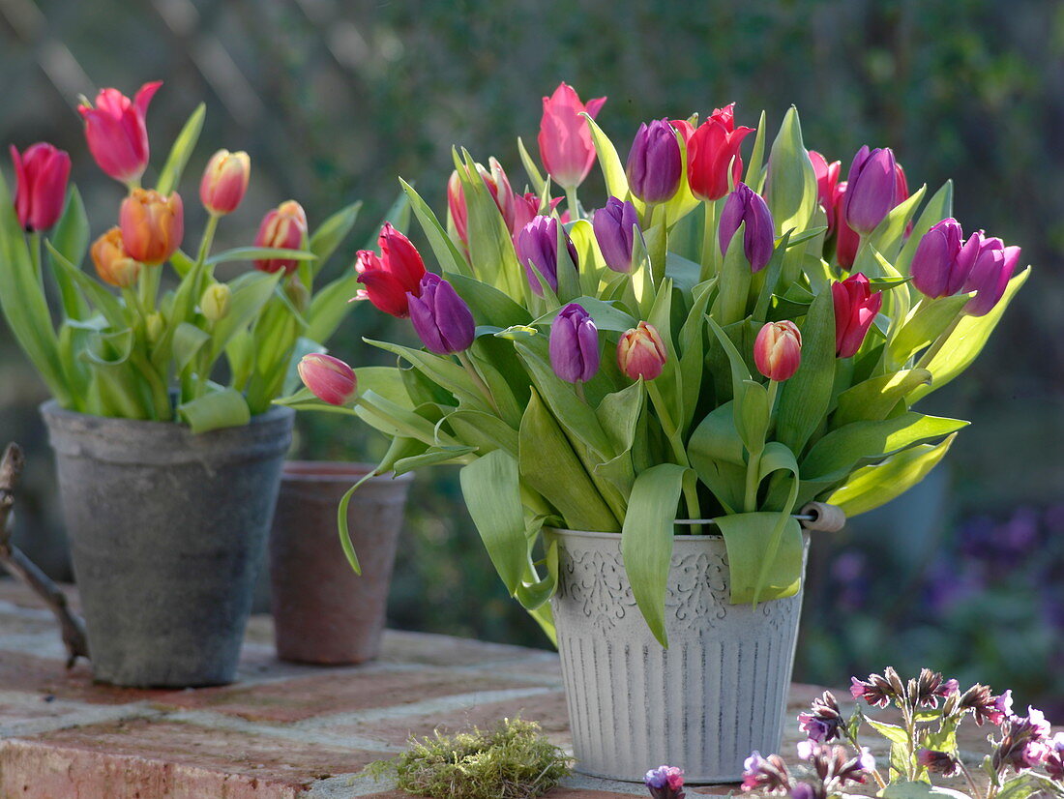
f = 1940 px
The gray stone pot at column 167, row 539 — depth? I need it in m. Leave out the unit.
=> 1.48
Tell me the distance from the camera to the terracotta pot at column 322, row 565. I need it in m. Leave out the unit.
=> 1.61
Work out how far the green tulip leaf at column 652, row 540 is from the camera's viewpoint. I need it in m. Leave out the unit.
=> 1.16
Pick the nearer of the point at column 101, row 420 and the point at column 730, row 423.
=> point at column 730, row 423
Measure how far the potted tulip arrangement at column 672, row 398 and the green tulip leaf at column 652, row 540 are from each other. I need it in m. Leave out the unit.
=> 0.09
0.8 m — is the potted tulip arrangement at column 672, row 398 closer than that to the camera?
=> No.
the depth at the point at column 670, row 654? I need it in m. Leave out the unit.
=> 1.22
